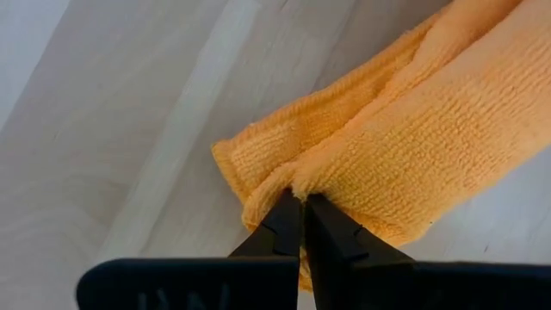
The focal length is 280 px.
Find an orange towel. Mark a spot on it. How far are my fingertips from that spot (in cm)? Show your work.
Where the fingertips would meet: pixel (303, 206), depth ≈ 11.0 cm
Orange towel: pixel (413, 129), depth ≈ 8.7 cm
Forward = object depth - fingertip depth = 8.7 - 11.0 = -2.3 cm
Right of the fingertips ≈ 3.3 cm
Down from the fingertips ≈ -2.8 cm
Distance = sqrt(forward^2 + right^2 + down^2) = sqrt((-2.3)^2 + 3.3^2 + (-2.8)^2) = 4.9 cm
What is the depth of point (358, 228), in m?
0.073
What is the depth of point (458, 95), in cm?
8.5
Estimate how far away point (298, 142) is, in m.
0.101
